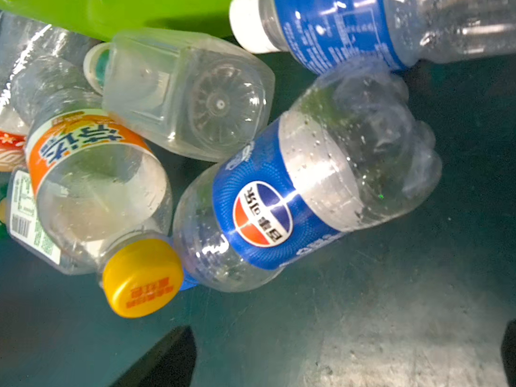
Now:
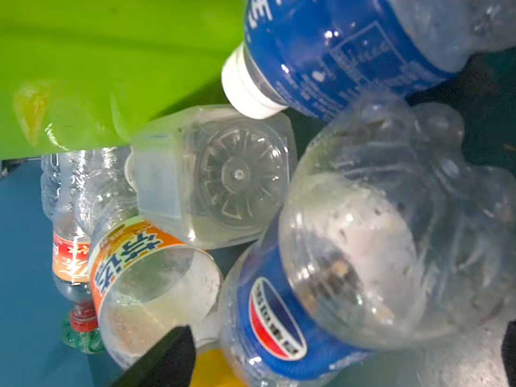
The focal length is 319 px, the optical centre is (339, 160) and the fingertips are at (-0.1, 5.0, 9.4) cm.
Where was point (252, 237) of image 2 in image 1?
[215, 159]
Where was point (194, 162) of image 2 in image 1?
[193, 78]
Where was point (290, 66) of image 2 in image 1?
[302, 15]
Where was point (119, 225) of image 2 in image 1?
[76, 111]
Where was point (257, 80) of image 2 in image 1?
[265, 17]
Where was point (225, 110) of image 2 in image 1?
[228, 46]
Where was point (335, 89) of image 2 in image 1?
[327, 44]
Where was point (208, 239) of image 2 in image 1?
[185, 145]
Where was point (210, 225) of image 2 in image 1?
[189, 135]
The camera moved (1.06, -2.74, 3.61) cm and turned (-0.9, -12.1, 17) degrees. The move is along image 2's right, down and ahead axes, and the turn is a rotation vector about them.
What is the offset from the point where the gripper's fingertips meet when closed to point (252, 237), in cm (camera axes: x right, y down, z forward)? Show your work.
Match in image 1: (215, 159)
Lens distortion: small, but non-square pixels can throw off triangulation
Depth by eye ≈ 14.7 cm
Right of the camera ≈ -4.0 cm
Down from the camera ≈ 3.3 cm
Offset = (right, down, depth) − fingertips = (-4.0, 3.3, 14.7) − (-0.1, 5.0, 9.4) = (-3.9, -1.7, 5.3) cm
Between the fingers? no
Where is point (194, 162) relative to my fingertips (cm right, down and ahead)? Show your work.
Match in image 1: (193, 78)
Lens distortion: small, but non-square pixels can throw off triangulation
Depth by eye ≈ 13.1 cm
Right of the camera = (x − centre x) × depth ÷ focal length = (194 − 339) × 13.1 ÷ 319 = -6.0 cm
Down from the camera = (y − centre y) × depth ÷ focal length = (162 − 160) × 13.1 ÷ 319 = 0.1 cm
Offset = (right, down, depth) − fingertips = (-6.0, 0.1, 13.1) − (-0.1, 5.0, 9.4) = (-5.9, -4.9, 3.7) cm
Between the fingers? no
